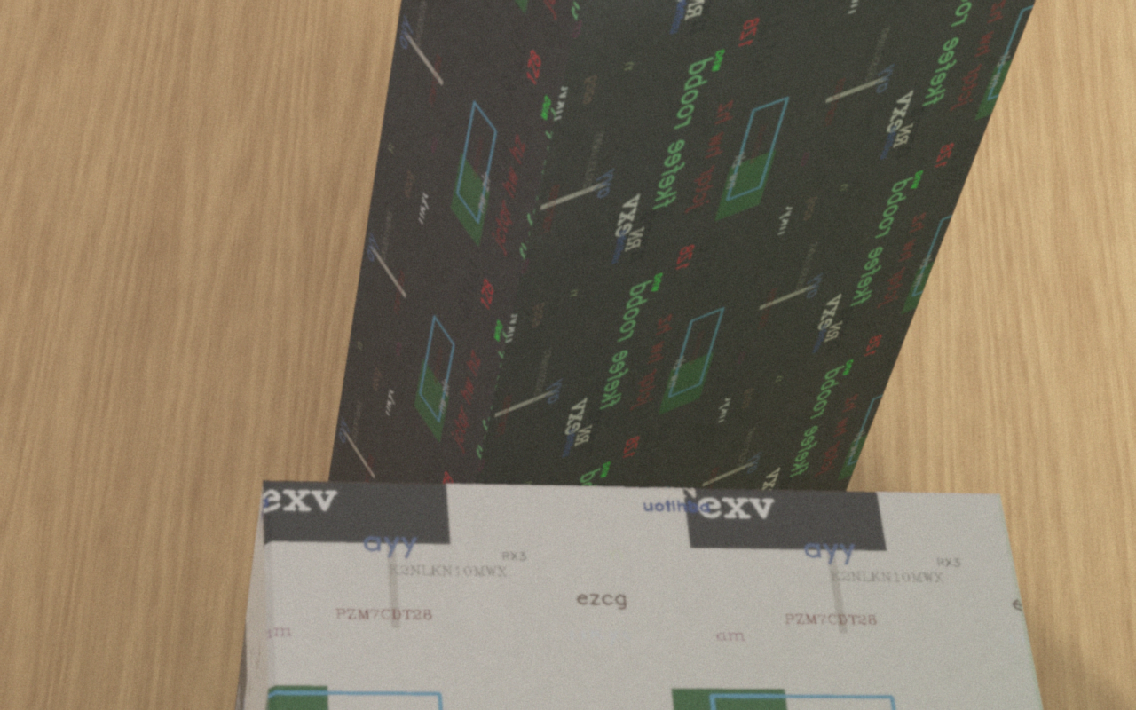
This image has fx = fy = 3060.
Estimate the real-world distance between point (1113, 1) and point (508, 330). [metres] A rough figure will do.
Close to 0.27m.
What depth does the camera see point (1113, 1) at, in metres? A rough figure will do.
Maybe 0.68m.
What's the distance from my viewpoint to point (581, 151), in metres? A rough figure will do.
Somewhere near 0.43m.
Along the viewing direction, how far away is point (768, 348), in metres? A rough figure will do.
That's 0.51m.
